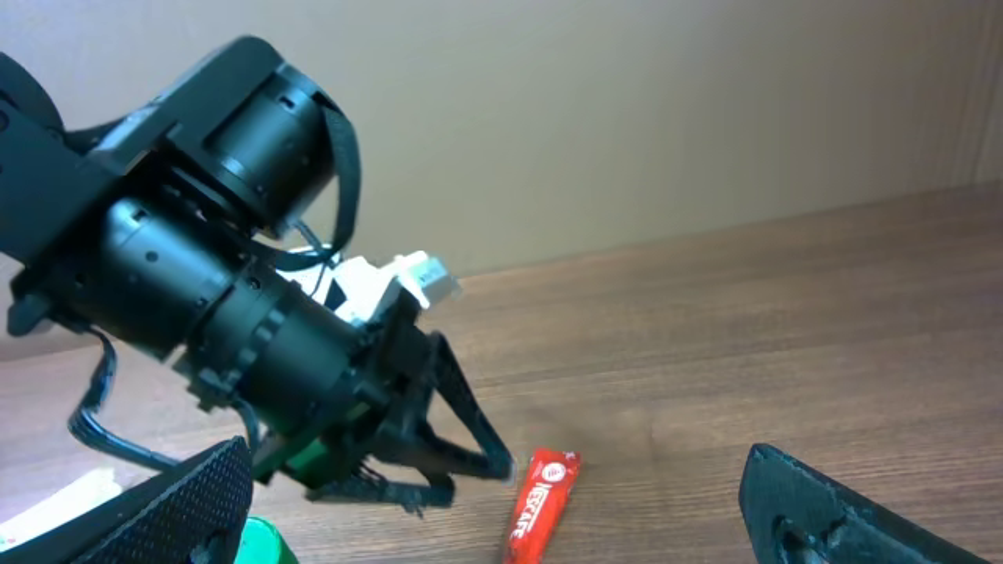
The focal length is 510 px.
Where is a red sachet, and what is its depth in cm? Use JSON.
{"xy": [555, 464], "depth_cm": 32.6}
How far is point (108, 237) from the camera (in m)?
0.170
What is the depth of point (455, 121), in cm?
56.5
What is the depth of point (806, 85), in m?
0.538
